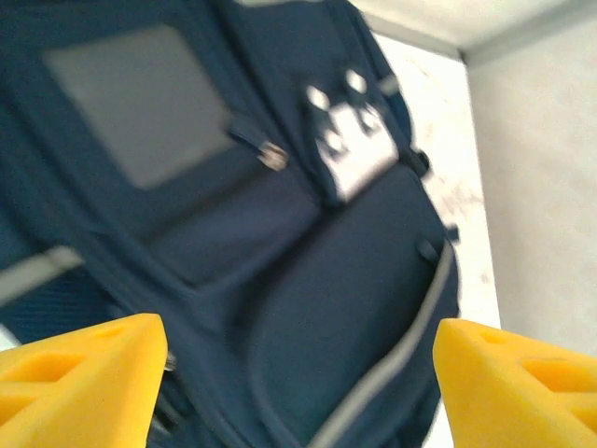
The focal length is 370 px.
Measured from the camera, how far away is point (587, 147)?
51.9cm

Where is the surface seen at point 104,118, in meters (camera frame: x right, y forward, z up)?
(-0.101, 0.193, 0.056)

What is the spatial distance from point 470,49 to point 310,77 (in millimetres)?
460

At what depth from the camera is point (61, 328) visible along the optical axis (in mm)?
180

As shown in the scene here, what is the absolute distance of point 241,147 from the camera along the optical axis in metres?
0.237

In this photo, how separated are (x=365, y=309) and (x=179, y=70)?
0.213 meters

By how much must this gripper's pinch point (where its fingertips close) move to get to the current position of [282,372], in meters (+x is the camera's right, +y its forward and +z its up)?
(-0.010, 0.132, -0.057)

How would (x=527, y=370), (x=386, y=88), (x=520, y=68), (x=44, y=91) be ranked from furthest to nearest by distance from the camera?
(x=520, y=68) > (x=386, y=88) > (x=44, y=91) > (x=527, y=370)

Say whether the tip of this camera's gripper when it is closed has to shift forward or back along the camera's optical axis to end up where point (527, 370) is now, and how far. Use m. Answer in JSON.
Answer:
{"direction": "back", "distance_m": 0.025}

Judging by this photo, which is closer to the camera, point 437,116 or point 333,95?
point 333,95

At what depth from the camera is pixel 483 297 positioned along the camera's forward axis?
604 millimetres

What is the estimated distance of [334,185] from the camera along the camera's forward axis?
276mm

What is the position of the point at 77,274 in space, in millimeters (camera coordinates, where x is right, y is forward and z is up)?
(-111, 185, -26)

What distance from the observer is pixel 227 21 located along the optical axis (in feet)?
0.818

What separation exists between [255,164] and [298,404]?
0.155 metres

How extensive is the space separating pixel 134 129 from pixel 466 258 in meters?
0.536

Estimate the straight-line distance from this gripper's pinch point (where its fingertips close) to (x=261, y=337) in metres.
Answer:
0.132

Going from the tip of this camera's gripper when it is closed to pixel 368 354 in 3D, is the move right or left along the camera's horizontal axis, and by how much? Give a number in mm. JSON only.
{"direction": "right", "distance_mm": 54}

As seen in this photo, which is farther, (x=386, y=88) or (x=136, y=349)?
(x=386, y=88)

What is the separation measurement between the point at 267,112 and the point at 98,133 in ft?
0.364

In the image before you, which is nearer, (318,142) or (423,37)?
(318,142)

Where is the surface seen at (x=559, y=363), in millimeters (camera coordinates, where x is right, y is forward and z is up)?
(50, 69, -27)

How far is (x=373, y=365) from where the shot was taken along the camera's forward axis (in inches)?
11.10

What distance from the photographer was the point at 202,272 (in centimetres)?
20.6

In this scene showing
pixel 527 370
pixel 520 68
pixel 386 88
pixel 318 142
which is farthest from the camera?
pixel 520 68

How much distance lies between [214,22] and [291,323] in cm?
20.5

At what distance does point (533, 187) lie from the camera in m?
0.580
